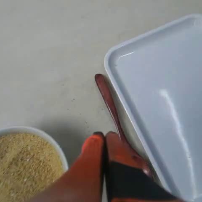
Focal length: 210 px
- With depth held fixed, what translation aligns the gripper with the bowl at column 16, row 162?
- 4.1 inches to the left; 3.6 inches down
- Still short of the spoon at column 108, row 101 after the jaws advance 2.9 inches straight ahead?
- yes
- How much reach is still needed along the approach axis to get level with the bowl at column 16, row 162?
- about 4.0 inches
